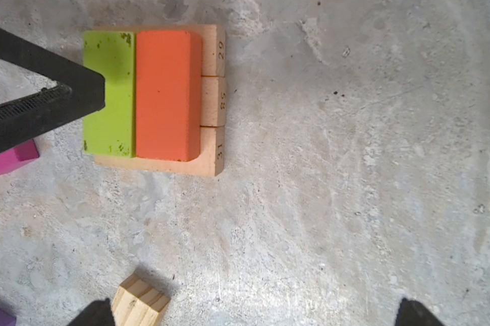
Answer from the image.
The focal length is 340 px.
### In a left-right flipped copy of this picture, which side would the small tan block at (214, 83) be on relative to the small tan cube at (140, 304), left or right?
left

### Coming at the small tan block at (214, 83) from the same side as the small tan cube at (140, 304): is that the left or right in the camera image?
left

